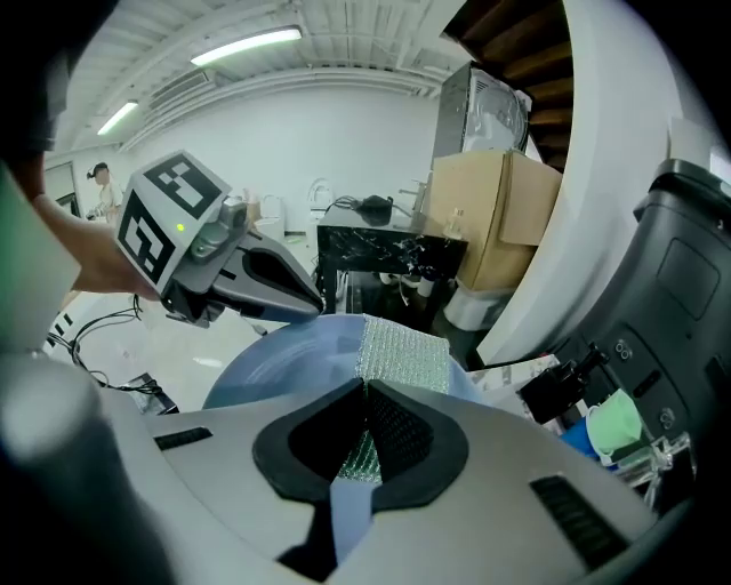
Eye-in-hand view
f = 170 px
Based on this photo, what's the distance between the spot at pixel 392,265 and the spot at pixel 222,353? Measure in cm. 128.0 cm
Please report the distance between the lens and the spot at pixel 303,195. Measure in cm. 235.0 cm
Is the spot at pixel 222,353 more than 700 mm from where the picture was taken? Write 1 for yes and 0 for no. 1
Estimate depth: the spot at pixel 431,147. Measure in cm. 207.5 cm
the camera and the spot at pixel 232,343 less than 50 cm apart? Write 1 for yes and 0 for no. 0
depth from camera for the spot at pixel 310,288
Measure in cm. 17.8 cm
